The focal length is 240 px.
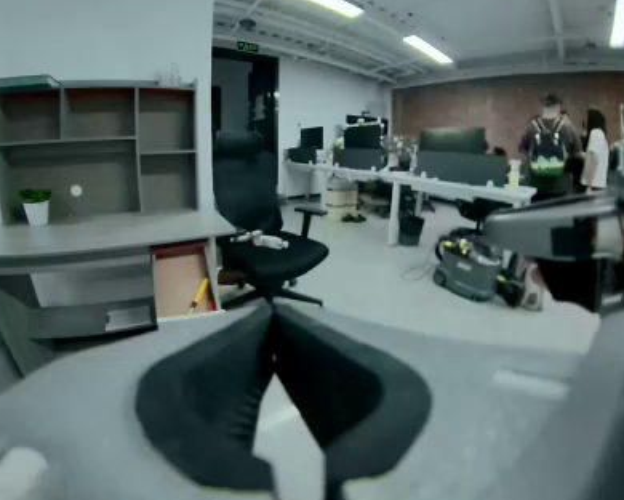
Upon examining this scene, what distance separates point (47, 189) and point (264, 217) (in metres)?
1.231

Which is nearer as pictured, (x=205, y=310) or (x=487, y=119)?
(x=205, y=310)

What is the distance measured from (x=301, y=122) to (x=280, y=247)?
319.8 cm

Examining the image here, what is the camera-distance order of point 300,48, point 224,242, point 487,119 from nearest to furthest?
point 224,242 < point 300,48 < point 487,119

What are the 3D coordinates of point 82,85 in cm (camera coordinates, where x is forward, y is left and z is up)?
(51.3, 85.6, 57.2)

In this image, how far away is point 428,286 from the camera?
190.8cm

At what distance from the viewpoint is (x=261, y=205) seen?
152.4cm

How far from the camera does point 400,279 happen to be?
78.47 inches

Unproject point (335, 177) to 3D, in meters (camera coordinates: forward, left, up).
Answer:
(3.250, -0.338, 0.982)

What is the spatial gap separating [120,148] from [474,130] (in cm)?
243.8

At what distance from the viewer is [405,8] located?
1.984m

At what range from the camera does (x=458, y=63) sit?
11.197ft

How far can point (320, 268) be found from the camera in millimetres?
2103

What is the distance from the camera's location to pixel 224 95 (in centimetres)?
325.9

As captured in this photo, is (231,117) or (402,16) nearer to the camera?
(402,16)

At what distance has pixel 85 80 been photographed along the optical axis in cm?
55.7

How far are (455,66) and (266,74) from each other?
356.2cm

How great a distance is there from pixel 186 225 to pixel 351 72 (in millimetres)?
4802

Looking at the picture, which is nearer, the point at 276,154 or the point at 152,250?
the point at 152,250

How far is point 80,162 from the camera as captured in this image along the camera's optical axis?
2.317 feet

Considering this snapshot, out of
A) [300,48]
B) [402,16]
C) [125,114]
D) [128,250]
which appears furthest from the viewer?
[300,48]

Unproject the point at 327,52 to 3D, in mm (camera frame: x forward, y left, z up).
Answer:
(3239, -396, 3258)

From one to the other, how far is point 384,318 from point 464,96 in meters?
4.397
